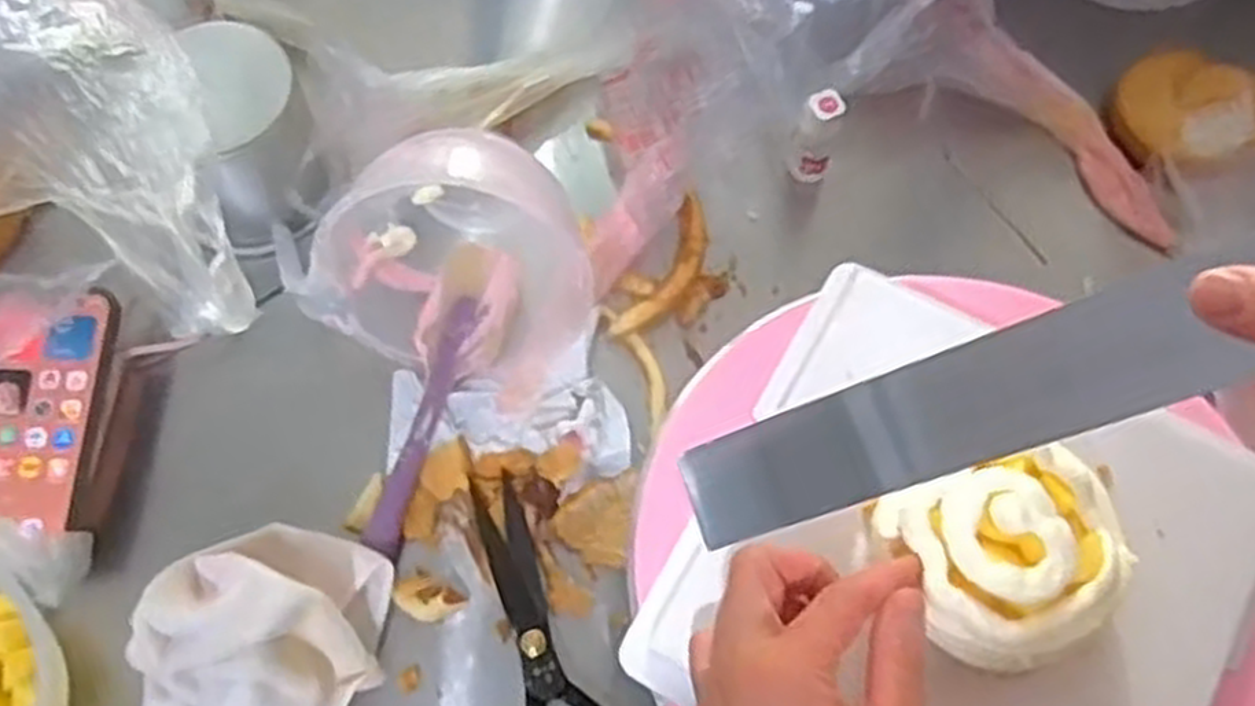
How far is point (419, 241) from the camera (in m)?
0.567
